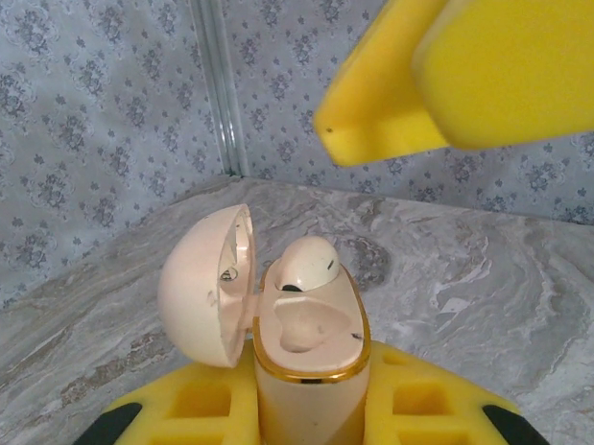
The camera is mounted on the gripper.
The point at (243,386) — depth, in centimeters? 6.6
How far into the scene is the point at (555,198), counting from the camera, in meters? 0.582
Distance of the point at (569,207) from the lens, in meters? 0.578
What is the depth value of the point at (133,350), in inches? 15.3
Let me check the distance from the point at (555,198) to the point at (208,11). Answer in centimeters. 68.3
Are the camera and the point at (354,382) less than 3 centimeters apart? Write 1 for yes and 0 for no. 0
